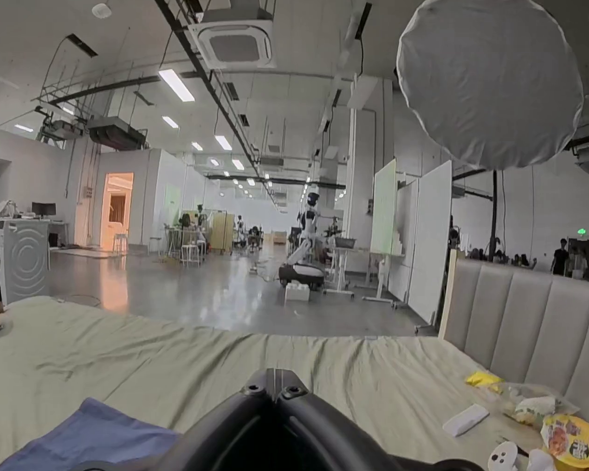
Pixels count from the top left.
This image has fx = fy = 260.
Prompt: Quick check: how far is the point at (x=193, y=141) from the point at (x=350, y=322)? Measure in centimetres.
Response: 709 centimetres.

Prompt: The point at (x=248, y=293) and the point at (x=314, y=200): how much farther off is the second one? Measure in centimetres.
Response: 58 centimetres.

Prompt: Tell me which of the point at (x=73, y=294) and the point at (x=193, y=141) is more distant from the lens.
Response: The point at (x=193, y=141).

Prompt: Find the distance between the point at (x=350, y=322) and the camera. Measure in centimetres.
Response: 269 centimetres.

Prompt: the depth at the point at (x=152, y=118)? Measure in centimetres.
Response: 665 centimetres.

